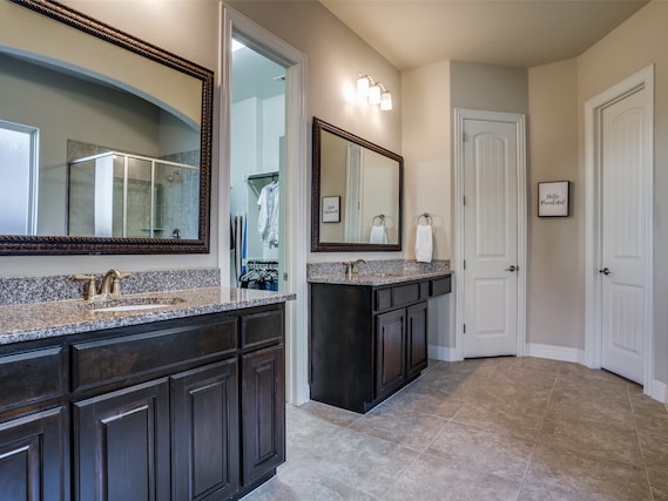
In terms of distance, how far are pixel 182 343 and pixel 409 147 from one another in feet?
10.9

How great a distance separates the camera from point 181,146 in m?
2.00

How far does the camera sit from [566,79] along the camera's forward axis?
394 cm

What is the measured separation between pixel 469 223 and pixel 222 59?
8.96ft

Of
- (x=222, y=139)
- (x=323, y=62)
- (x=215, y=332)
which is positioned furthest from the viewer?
(x=323, y=62)

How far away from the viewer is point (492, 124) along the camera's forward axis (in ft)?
13.2

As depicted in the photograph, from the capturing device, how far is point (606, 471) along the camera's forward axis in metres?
2.00

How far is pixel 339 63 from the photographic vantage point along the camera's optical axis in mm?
3195

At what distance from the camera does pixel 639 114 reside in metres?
3.26

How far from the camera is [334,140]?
3.10 m

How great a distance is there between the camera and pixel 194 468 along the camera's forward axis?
145cm

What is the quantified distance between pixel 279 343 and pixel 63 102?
1.36m

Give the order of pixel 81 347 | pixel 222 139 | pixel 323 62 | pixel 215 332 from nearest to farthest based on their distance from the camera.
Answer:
pixel 81 347 → pixel 215 332 → pixel 222 139 → pixel 323 62

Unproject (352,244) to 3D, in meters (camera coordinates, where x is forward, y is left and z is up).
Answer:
(3.30, -0.15, 0.05)

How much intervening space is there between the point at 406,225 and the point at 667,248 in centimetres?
202

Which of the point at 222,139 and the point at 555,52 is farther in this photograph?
the point at 555,52

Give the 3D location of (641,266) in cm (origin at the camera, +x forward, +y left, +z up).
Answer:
(319, -239, -13)

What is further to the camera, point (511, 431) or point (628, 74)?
point (628, 74)

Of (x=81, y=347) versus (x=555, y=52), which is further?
(x=555, y=52)

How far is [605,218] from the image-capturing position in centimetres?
364

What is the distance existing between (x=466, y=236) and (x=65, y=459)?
3.57 metres

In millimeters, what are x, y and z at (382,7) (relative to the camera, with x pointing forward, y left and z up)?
(3018, -359, 1831)

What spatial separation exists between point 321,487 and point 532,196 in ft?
11.2
